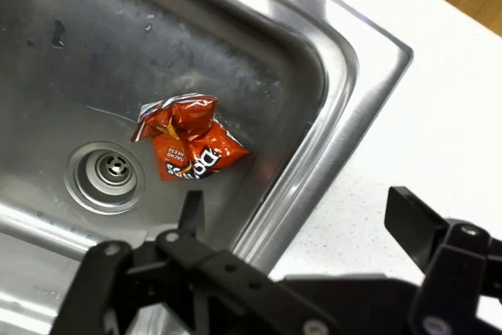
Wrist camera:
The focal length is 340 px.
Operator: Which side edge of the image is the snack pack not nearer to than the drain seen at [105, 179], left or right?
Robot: left
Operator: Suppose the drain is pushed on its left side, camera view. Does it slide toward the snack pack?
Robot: yes
